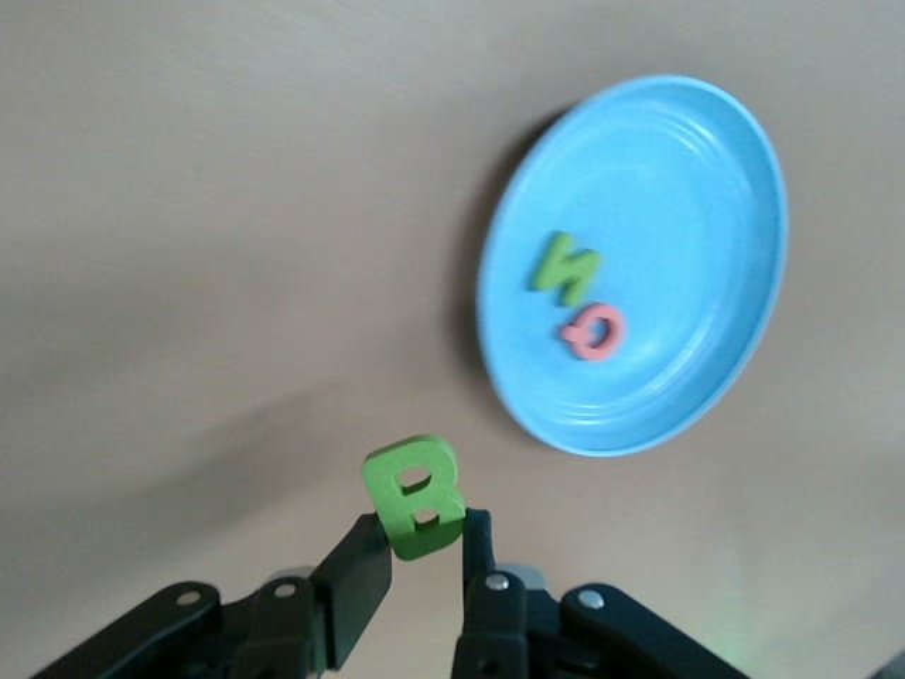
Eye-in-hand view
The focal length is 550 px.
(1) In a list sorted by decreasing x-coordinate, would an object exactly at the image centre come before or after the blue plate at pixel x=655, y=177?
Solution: after
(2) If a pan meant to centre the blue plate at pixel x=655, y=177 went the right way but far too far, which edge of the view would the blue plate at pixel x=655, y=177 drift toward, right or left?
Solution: left
